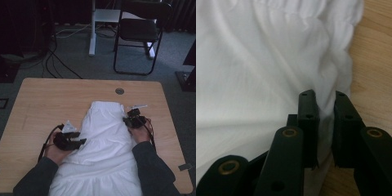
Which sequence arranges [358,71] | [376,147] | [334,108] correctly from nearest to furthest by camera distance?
[376,147]
[334,108]
[358,71]

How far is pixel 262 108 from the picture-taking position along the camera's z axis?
9.9 cm

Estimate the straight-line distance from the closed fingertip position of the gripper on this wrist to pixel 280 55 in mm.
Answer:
41

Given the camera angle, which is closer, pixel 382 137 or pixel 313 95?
pixel 382 137

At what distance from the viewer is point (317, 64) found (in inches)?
4.15

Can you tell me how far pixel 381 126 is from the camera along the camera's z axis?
10.8cm

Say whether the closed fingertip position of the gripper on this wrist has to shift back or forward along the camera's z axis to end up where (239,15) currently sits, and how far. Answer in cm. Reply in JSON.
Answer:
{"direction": "forward", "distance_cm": 3.0}

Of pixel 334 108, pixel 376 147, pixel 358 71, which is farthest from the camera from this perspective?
pixel 358 71

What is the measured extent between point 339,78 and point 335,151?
0.04 meters

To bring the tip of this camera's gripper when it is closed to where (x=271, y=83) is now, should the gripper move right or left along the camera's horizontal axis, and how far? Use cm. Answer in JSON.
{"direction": "left", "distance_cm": 2.8}

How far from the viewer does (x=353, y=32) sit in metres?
0.13

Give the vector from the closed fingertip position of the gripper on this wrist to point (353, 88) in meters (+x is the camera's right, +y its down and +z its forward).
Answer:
(0.024, -0.013, 0.002)

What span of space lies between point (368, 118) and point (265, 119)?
0.07 meters

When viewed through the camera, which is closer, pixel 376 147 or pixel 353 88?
pixel 376 147

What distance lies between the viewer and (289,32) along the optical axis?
0.415 ft

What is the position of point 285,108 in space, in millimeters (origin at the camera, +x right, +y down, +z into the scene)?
(-4, 6, 97)

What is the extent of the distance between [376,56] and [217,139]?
0.12 m

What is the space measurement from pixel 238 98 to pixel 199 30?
0.07m

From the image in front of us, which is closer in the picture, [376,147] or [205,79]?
[376,147]

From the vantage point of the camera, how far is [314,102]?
8.7 centimetres

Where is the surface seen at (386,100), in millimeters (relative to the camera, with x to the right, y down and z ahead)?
(61, 2, 114)

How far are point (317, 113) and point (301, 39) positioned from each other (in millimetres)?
62

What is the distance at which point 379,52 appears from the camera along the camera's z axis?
0.13 m

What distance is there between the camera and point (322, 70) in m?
0.10

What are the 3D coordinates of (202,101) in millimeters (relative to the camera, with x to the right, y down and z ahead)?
(-52, 2, 104)

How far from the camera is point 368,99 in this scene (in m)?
0.12

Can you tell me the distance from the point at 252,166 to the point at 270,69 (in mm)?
62
